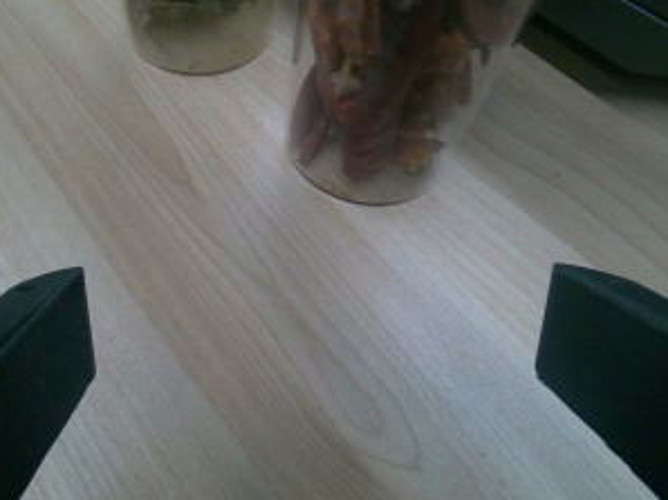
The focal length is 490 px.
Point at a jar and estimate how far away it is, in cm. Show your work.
Pixel: (200, 19)
Endpoints: (131, 26), (267, 26)
Size in pixels = 267 − 131 = 136 px
Real size ≈ 5.6 cm
Depth = focal length × real size / size in pixels = 490 × 5.6 / 136 = 20.2 cm
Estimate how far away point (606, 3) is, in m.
0.182
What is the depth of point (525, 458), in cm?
14.0
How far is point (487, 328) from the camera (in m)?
0.158
